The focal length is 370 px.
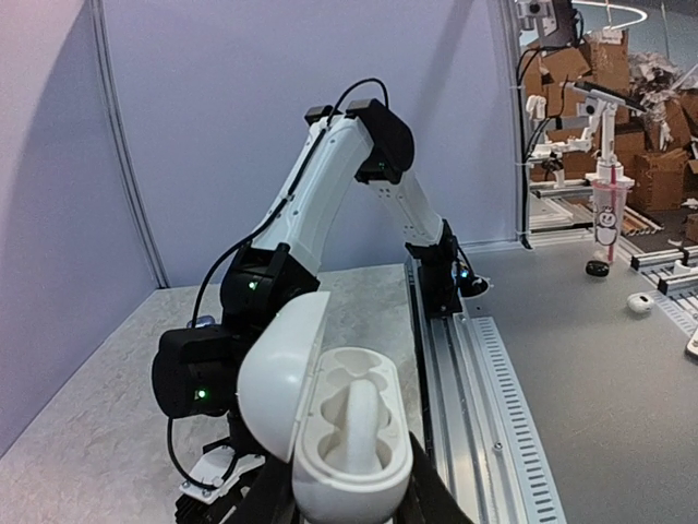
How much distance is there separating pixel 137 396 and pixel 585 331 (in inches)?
30.19

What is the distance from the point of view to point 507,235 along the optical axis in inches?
34.97

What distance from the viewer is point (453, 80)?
0.756 m

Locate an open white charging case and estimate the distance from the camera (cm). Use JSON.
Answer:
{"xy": [349, 437], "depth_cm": 6.6}

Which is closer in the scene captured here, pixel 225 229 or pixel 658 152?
pixel 225 229

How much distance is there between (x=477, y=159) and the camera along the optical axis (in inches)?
32.40

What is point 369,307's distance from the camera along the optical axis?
0.725 m

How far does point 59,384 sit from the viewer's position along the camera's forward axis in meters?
0.596

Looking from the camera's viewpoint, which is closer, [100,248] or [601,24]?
[100,248]

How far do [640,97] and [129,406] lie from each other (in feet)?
14.909

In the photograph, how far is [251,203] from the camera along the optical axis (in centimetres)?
92.2

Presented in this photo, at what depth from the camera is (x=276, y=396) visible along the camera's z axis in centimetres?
6.7

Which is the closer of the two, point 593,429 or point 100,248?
point 593,429

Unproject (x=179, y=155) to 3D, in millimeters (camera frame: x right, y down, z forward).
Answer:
(-439, -267, 889)

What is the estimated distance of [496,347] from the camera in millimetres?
538

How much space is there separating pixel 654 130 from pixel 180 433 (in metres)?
4.502

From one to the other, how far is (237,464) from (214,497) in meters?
0.053

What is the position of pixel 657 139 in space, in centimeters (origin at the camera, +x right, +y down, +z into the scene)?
(329.3, -124.5, 284.2)
